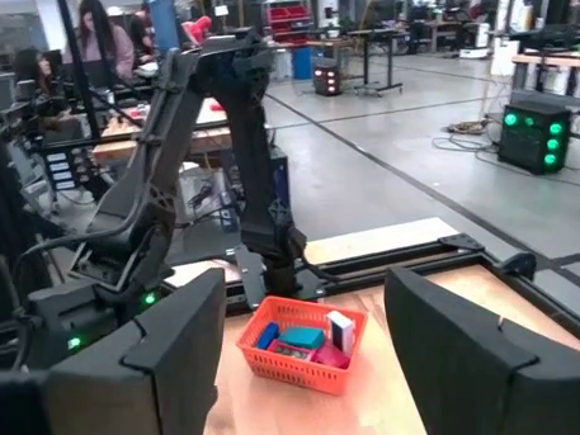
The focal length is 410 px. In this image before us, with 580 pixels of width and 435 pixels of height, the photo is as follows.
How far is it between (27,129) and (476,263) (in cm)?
169.8

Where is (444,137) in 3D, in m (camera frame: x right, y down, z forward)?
(1.571, -0.815, 4.258)

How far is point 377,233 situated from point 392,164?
2953 mm

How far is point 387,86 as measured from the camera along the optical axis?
6156mm

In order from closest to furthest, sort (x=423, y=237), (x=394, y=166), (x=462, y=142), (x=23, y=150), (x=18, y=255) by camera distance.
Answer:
(x=18, y=255) → (x=423, y=237) → (x=23, y=150) → (x=394, y=166) → (x=462, y=142)

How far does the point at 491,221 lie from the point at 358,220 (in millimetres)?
830

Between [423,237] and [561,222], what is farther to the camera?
[561,222]

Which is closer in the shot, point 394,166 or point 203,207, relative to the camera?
point 203,207

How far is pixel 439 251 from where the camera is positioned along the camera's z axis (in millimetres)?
781

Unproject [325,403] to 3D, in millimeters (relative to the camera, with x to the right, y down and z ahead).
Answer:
(43, 228, 506)

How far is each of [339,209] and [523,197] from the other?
128.0 cm

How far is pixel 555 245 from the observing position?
2.358 m

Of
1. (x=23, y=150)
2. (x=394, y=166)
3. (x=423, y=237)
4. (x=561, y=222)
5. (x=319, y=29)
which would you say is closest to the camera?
(x=423, y=237)

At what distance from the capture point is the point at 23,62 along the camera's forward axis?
2.129 m

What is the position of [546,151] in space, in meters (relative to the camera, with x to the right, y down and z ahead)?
(1.936, -0.500, 3.187)

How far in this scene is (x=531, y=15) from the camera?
11.814ft

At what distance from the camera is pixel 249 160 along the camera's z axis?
0.560 metres

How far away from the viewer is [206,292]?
87 mm

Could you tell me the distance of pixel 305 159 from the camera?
12.982ft

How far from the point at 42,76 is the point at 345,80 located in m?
5.037

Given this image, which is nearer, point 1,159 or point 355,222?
point 1,159

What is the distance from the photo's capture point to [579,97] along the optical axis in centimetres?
321.9

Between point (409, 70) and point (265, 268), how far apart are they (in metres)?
6.710
